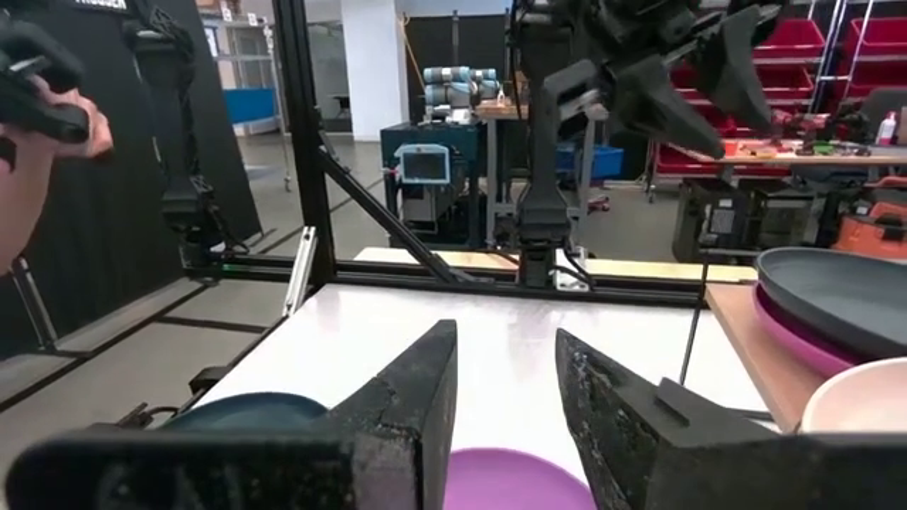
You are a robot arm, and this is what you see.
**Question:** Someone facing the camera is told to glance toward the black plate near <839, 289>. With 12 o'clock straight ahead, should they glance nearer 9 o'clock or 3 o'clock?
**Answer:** 9 o'clock.

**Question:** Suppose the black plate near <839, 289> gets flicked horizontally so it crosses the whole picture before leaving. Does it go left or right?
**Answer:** Left.

